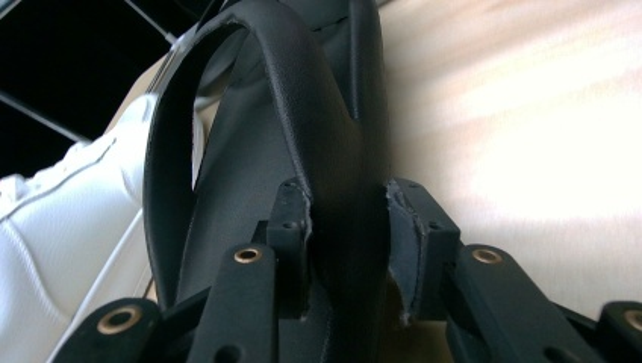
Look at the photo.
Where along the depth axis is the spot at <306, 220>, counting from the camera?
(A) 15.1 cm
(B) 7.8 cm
B
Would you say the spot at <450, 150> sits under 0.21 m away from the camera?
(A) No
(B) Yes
B
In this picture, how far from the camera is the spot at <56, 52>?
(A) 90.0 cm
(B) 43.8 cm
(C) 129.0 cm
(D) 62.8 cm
C
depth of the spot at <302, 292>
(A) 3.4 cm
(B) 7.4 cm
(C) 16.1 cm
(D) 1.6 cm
B
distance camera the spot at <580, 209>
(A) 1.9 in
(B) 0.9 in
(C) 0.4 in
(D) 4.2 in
D
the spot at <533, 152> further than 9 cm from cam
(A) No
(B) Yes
B
